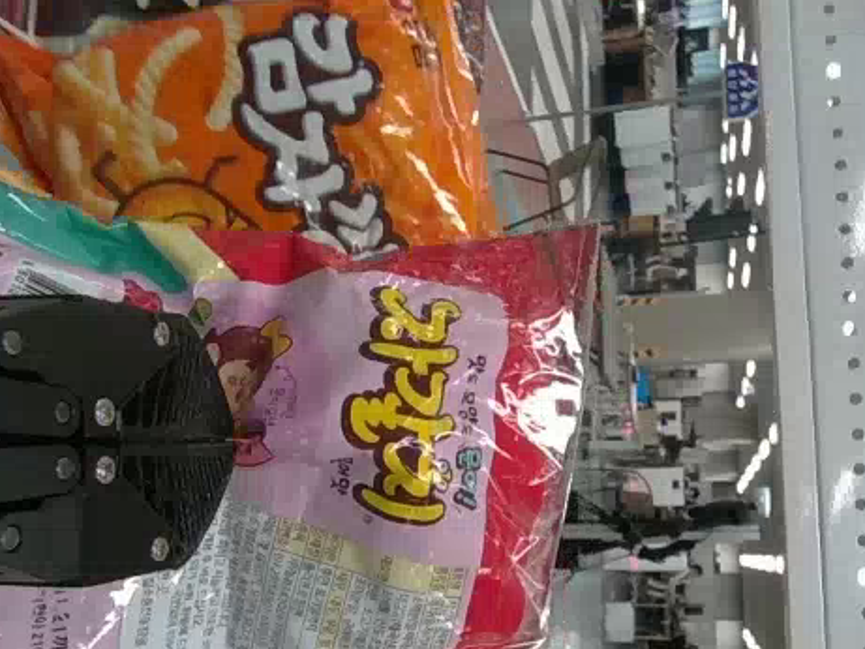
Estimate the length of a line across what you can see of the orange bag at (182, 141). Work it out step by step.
True size: about 21.9 cm
Edges: (21, 163), (477, 103)
Apparent size = sqrt((477 - 21)^2 + (163 - 103)^2) = 460 px
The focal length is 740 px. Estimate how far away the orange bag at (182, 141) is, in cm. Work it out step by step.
Distance = focal length * true size / apparent size = 740 * 21.9 / 460 = 35.2 cm
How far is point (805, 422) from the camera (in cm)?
32.9
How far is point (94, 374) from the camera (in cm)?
12.4
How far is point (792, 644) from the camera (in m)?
0.319
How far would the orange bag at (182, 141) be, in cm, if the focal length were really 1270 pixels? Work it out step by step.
Distance = focal length * true size / apparent size = 1270 * 21.9 / 460 = 60.5 cm
